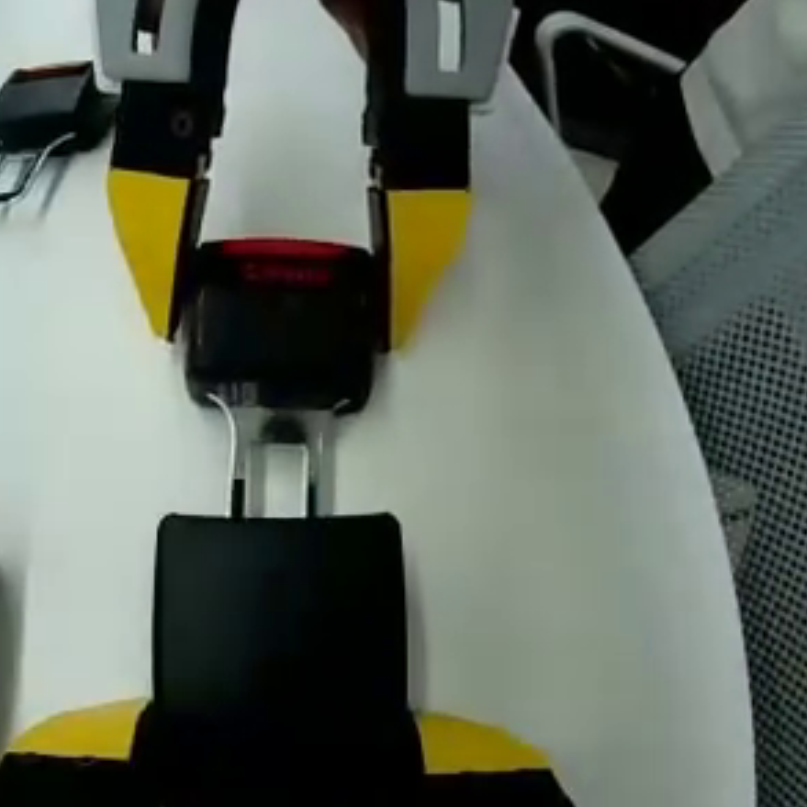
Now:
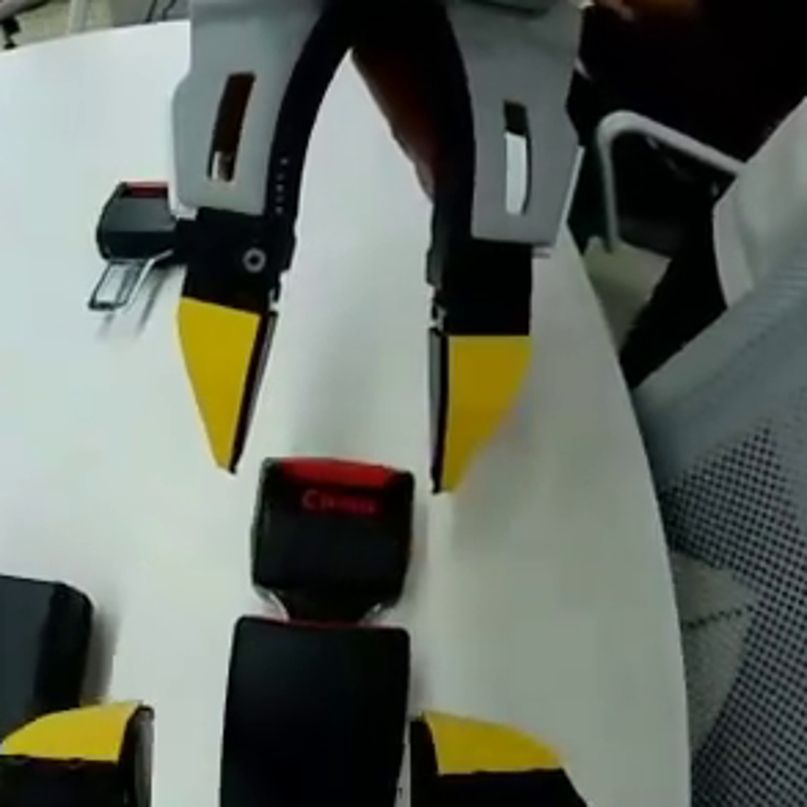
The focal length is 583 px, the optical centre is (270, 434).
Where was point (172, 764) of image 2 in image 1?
hidden
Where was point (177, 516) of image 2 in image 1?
[83, 430]
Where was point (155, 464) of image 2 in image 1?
[55, 371]
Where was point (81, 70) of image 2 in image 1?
out of view
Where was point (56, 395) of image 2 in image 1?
out of view
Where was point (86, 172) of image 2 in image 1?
out of view
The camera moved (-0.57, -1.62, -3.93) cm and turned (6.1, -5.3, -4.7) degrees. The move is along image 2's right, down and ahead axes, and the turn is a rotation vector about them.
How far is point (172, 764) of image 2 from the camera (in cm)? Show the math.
In image 1: hidden, so can't triangulate
Depth ≈ 15.6 cm
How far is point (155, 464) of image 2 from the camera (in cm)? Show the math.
In image 1: (55, 371)
Lens distortion: too large to triangulate
Depth ≈ 21.3 cm
